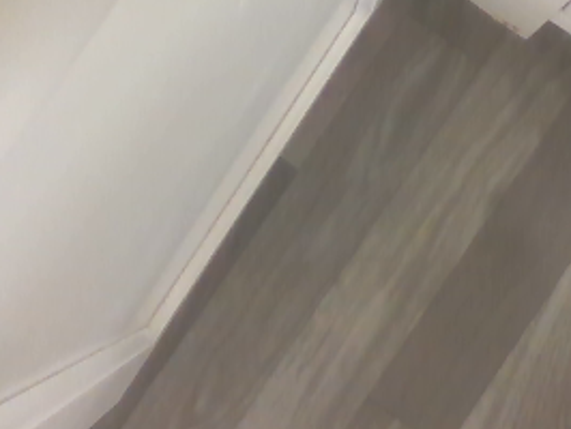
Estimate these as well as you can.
Input: Guess how far point (518,219) is from the lens.
Output: 89.9 centimeters
Input: Please tell me the depth of point (484,245) as seen from the camera.
Output: 89.9 centimeters
Input: Estimate the distance from the camera to point (546,222).
Output: 89.9 centimeters
Input: Report the depth value at point (3,134).
Output: 14.0 centimeters
Input: If you stretched a string from point (3,134) straight to point (518,219), how long would it be?
Output: 78.3 centimeters
